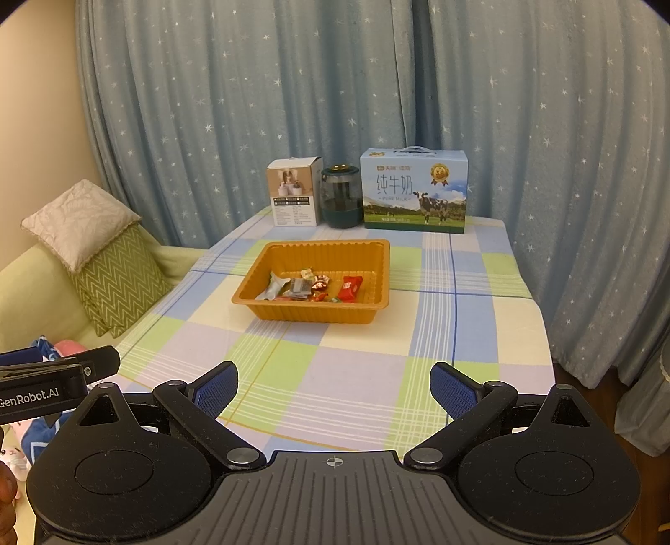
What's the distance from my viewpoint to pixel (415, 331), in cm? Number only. 51.5
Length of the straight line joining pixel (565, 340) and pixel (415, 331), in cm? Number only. 108.5
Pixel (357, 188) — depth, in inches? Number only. 31.8
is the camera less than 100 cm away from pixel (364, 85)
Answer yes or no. yes
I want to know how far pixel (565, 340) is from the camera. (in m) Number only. 1.107
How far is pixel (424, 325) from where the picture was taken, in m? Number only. 0.523
